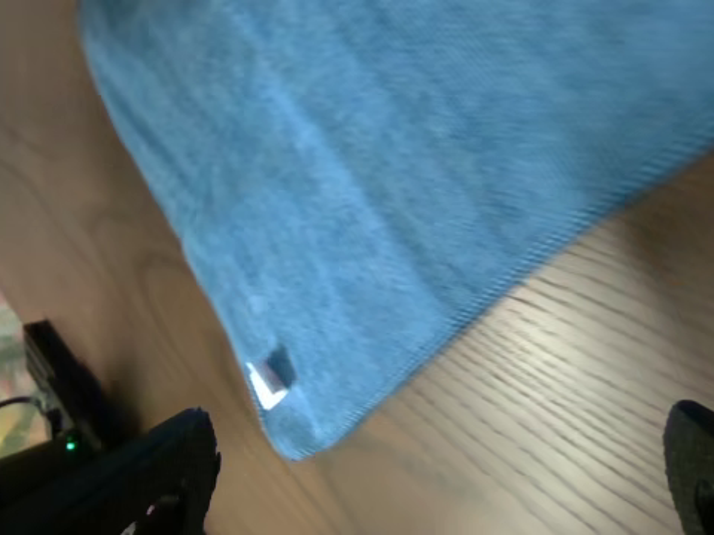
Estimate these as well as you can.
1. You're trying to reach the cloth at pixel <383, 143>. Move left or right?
Left for the cloth at pixel <383, 143>.
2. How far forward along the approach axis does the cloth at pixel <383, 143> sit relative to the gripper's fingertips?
Approximately 0.103 m.
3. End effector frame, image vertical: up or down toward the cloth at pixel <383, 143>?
The gripper should go up.
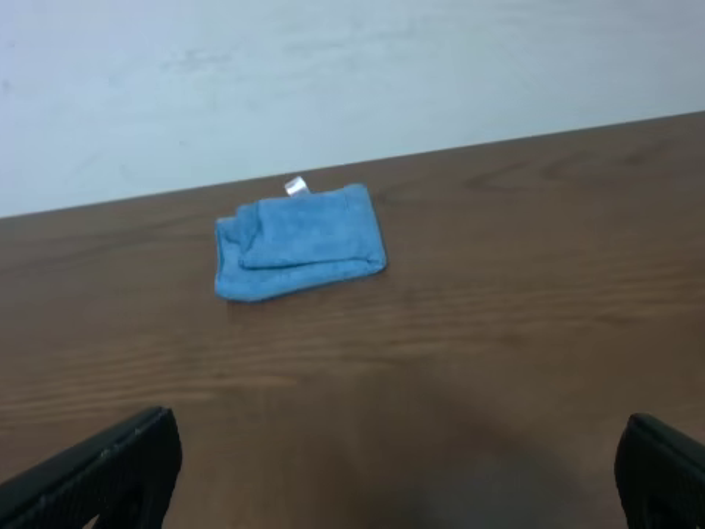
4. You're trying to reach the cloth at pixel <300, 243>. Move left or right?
Left for the cloth at pixel <300, 243>.
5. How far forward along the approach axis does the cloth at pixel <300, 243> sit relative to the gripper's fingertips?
Approximately 0.348 m.
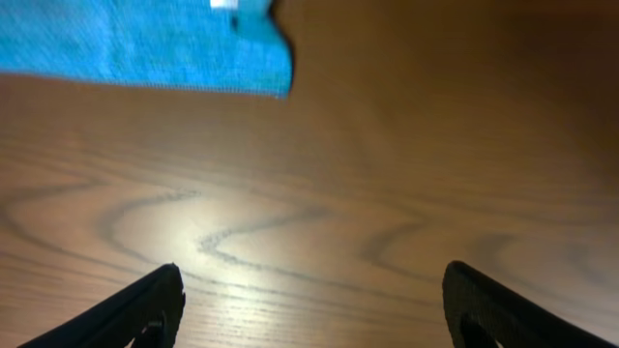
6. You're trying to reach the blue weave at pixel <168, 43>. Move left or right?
Left for the blue weave at pixel <168, 43>.
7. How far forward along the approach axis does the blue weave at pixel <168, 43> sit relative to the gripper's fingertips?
Approximately 0.195 m.
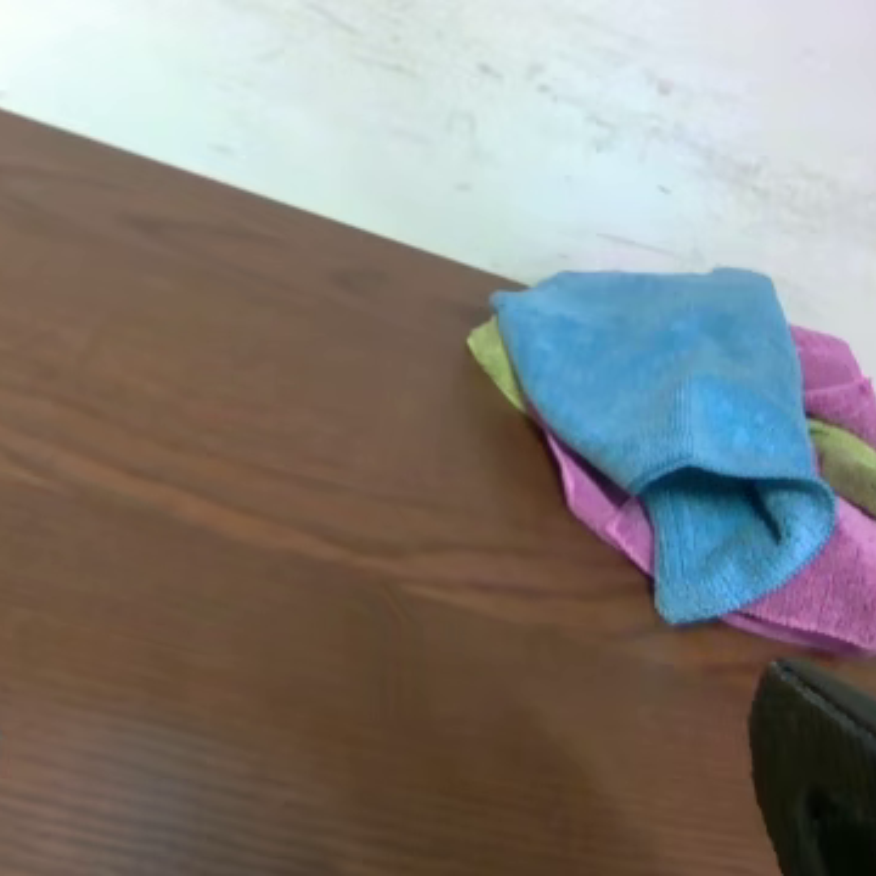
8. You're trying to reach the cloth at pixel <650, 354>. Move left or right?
Right for the cloth at pixel <650, 354>.
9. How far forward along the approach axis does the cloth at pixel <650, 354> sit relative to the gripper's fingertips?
Approximately 0.345 m.
